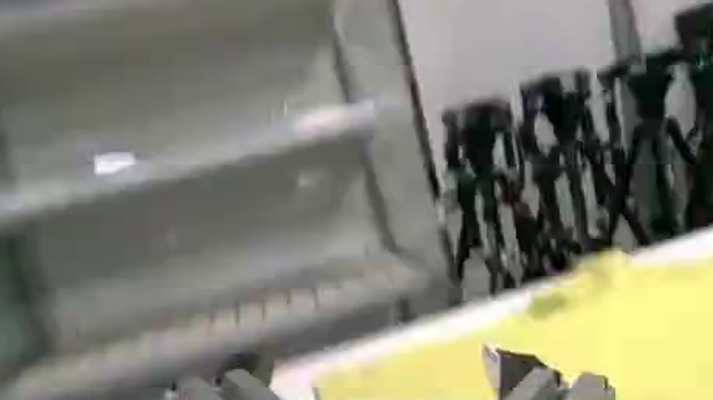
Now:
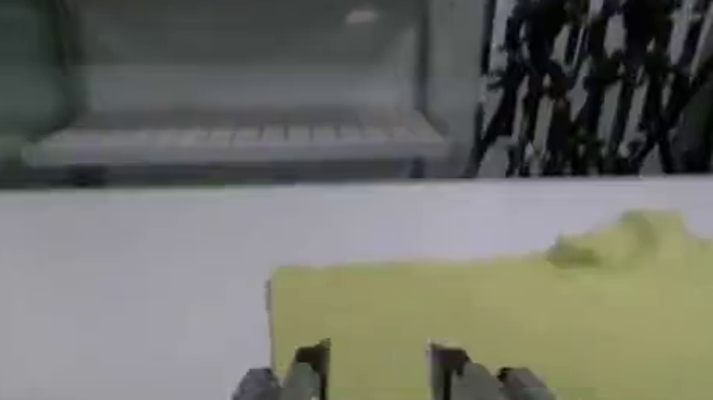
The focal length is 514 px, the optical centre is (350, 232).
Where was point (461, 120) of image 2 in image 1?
[430, 247]
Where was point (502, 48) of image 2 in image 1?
[447, 172]
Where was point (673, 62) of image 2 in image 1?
[604, 141]
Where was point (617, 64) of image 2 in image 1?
[557, 156]
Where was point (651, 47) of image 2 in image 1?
[579, 133]
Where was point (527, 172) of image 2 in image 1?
[510, 279]
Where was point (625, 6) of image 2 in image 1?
[544, 106]
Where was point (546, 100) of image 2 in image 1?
[503, 206]
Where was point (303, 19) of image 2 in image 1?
[254, 196]
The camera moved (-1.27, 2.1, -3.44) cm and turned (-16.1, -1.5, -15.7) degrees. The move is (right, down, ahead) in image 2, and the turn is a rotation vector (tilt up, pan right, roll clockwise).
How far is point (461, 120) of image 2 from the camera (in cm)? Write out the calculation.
Same point in image 1: (430, 247)
Lens distortion: small
Without the rotation = (430, 247) rotated by (16.1, 1.5, 15.7) degrees = (459, 125)
Disparity in y = 125 - 120 = 5 px, too small to triangulate
Depth ~ 108.6 cm
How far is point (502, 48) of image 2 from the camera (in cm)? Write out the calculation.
Same point in image 1: (447, 172)
Lens distortion: small
Without the rotation = (447, 172) rotated by (16.1, 1.5, 15.7) degrees = (502, 51)
Disparity in y = 51 - 48 = 3 px, too small to triangulate
Depth ~ 136.0 cm
